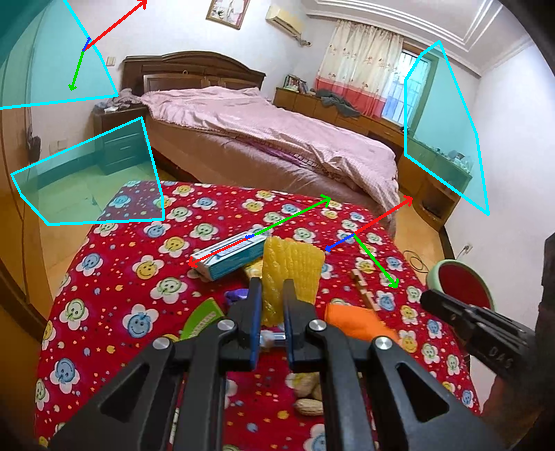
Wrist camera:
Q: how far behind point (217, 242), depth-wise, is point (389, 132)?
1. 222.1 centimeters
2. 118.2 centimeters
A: 1.
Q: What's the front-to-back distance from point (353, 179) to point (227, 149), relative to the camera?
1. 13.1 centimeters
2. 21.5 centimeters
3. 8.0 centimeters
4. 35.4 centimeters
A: 2.
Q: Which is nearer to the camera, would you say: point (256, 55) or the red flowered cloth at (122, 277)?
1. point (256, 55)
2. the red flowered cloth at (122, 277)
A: 2.
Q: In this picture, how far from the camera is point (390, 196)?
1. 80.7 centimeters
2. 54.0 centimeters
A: 1.
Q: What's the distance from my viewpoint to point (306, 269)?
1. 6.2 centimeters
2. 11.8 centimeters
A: 2.
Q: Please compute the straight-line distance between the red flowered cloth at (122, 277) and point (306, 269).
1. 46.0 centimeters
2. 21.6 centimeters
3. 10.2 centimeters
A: 2.
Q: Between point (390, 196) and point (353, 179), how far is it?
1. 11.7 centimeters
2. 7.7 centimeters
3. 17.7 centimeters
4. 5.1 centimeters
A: 3.
